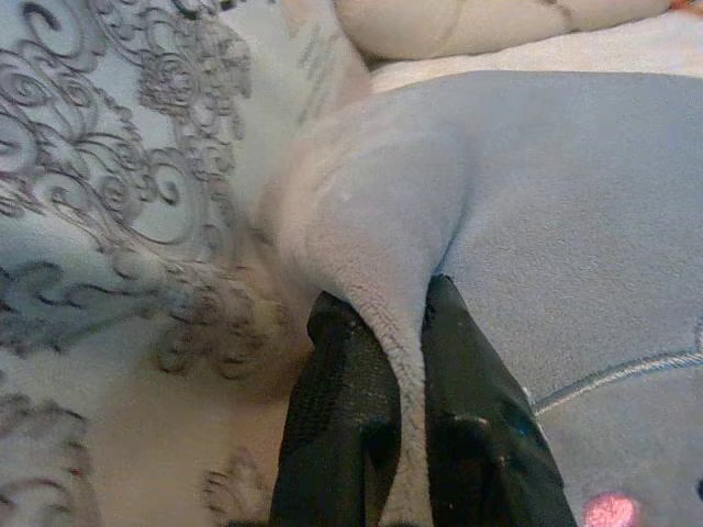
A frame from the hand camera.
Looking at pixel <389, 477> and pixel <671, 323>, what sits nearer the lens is pixel <389, 477>.
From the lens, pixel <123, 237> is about 17 centimetres away.
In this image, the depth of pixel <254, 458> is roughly 22 centimetres.
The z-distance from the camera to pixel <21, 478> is 12 centimetres.
